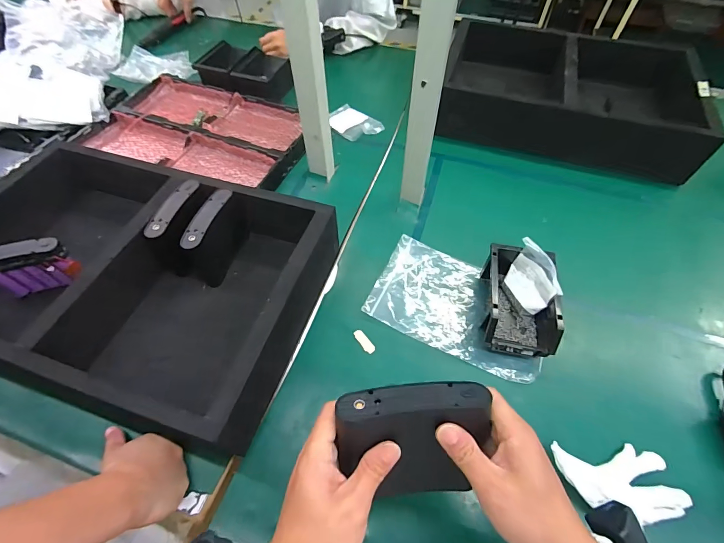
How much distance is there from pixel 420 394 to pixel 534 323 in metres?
0.36

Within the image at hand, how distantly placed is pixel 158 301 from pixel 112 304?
0.07m

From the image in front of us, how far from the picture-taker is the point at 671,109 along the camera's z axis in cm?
108.7

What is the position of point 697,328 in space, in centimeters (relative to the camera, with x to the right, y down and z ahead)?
(55.3, 9.5, 58.6)

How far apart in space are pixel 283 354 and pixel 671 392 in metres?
0.59

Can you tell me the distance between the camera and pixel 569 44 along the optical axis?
0.88 metres

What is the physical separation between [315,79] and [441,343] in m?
0.47

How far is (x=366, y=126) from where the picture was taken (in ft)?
2.84

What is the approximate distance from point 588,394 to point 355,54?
3.607ft

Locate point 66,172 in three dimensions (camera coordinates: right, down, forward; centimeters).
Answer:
(-54.8, -18.4, 66.1)

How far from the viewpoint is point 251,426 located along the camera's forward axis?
48.2cm

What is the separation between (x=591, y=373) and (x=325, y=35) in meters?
1.08

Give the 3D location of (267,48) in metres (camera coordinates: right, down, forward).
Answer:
(-0.277, -0.652, 1.039)

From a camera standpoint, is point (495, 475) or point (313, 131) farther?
point (313, 131)

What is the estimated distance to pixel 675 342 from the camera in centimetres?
56.4

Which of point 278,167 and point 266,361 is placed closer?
point 266,361

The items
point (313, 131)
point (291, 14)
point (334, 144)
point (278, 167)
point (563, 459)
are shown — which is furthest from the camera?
point (334, 144)

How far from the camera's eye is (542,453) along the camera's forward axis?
0.28 metres

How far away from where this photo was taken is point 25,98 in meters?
0.79

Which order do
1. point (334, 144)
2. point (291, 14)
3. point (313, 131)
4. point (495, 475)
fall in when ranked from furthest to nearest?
1. point (334, 144)
2. point (313, 131)
3. point (291, 14)
4. point (495, 475)

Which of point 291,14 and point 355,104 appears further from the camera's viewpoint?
point 355,104

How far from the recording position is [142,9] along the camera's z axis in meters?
1.17

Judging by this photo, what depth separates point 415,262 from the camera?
2.078 ft
